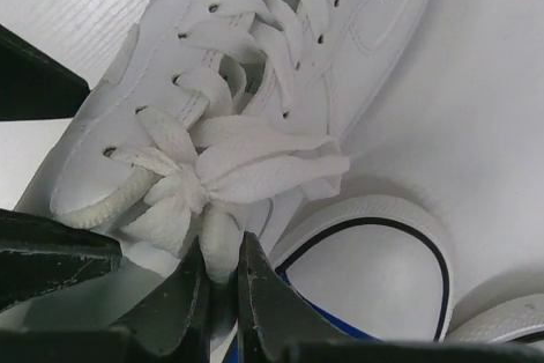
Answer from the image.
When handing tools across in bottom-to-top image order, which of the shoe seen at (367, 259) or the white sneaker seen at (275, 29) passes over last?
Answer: the white sneaker
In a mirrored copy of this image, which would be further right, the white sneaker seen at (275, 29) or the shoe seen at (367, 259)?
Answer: the white sneaker
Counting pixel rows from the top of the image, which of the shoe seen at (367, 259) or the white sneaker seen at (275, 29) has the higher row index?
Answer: the shoe
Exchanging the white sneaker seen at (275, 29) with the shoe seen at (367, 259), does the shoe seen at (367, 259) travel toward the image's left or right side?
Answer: left
